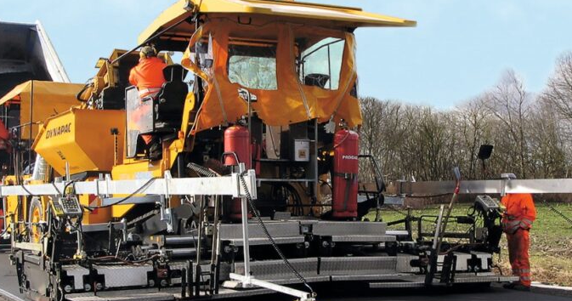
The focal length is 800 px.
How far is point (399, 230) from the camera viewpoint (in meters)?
9.79

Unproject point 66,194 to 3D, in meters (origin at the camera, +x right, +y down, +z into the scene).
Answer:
(-2.28, 0.46, 8.28)

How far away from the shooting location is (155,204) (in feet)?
28.9

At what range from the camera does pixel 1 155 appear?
48.7 ft

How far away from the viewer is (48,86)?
13.5 meters

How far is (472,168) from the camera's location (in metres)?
35.3

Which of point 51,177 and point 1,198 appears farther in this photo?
point 1,198

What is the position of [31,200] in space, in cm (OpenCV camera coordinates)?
(-377, 74, 1176)

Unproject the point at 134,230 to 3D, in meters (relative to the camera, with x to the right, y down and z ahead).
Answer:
(-1.62, 0.85, 8.55)

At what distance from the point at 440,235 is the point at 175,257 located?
9.11 feet

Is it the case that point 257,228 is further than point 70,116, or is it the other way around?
point 70,116

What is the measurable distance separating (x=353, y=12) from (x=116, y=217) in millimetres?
3778

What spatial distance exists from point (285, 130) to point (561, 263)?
7.27 metres

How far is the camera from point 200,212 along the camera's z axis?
23.4 ft

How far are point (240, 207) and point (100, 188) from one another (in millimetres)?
1531

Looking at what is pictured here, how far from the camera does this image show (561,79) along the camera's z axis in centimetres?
5026

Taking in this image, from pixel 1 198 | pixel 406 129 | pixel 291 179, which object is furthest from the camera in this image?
pixel 406 129

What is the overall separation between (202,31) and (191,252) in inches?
84.5

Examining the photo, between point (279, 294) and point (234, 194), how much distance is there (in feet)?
8.54

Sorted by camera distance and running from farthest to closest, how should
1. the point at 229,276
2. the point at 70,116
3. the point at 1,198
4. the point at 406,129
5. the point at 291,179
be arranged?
1. the point at 406,129
2. the point at 1,198
3. the point at 70,116
4. the point at 291,179
5. the point at 229,276

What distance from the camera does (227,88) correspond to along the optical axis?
781cm

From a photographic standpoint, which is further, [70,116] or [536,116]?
[536,116]

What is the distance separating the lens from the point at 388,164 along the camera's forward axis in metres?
39.7
